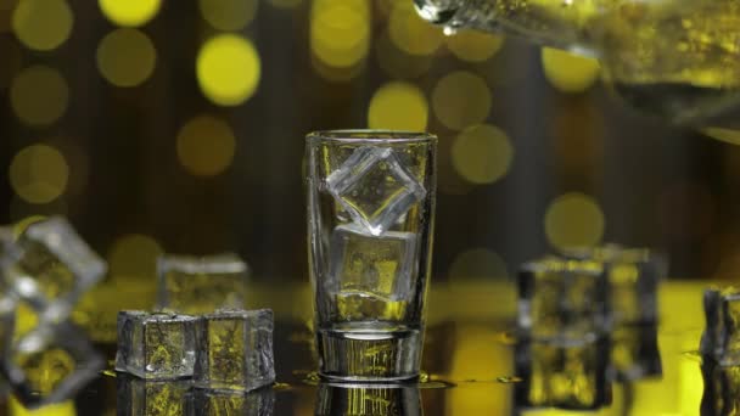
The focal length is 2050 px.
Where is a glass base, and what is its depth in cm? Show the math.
Position in the image: (369, 354)
Opposite edges: (319, 354), (420, 354)
Span in the image = 420 - 319 = 101 px
Real span ~ 3.0 cm
Distance from the camera = focal length * real span / span in the image = 2050 * 3.0 / 101 = 60.9 cm
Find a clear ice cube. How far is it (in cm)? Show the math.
Position in the image: (375, 187)
Opposite edges: (336, 169), (411, 206)
Span in the image = sqrt((411 - 336)**2 + (206 - 169)**2) = 84 px
Real span ~ 2.5 cm
Distance from the camera = focal length * real span / span in the image = 2050 * 2.5 / 84 = 61.0 cm
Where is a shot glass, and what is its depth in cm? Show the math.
Position in the image: (370, 249)
Opposite edges: (368, 378), (370, 130)
Span in the image = sqrt((370 - 368)**2 + (378 - 130)**2) = 248 px
Real span ~ 7.5 cm
Distance from the camera = focal length * real span / span in the image = 2050 * 7.5 / 248 = 62.0 cm
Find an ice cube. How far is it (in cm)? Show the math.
Position in the image: (628, 280)
Opposite edges: (603, 246), (656, 320)
Span in the image = sqrt((656 - 603)**2 + (320 - 246)**2) = 91 px
Real span ~ 3.5 cm
Distance from the camera = focal length * real span / span in the image = 2050 * 3.5 / 91 = 78.8 cm
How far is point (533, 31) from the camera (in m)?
0.680
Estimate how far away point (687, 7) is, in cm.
66.2
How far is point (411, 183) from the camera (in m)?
0.618
